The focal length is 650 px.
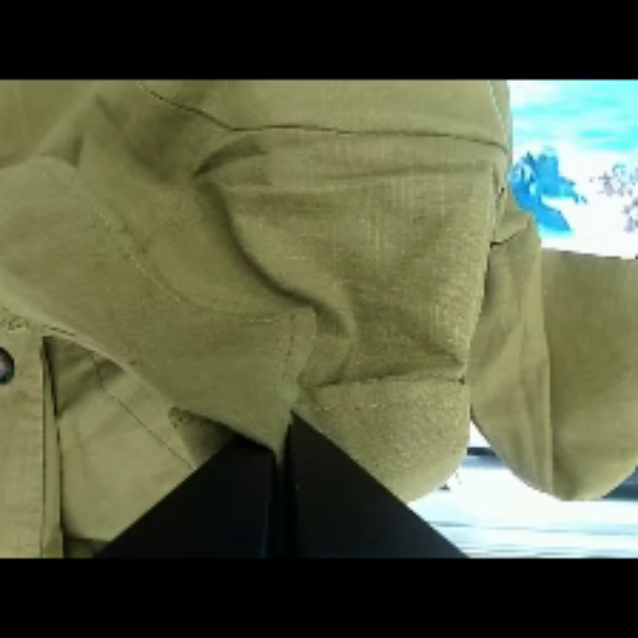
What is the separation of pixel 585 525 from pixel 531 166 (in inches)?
7.84

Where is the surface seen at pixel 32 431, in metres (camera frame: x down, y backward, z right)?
(0.041, -0.350, -0.131)

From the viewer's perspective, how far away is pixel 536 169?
313mm

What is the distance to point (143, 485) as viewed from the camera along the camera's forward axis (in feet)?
1.242

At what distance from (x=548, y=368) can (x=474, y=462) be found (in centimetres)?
6.6

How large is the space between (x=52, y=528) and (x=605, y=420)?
0.300m

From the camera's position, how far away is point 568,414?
0.339m

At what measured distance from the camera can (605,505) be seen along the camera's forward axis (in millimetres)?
361

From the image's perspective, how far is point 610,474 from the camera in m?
0.335

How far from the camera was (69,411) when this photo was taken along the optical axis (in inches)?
14.19

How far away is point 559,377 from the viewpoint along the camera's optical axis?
338 millimetres

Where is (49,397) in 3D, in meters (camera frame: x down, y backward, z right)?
(0.023, -0.352, -0.122)

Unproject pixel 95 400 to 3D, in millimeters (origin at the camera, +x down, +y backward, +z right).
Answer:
(25, -358, -100)

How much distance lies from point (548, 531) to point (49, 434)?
28.3 cm

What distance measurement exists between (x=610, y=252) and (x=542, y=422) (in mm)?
93

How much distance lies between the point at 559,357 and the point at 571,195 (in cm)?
8.1

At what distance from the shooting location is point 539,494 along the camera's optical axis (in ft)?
1.191

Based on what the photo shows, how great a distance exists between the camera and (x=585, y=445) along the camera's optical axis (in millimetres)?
337
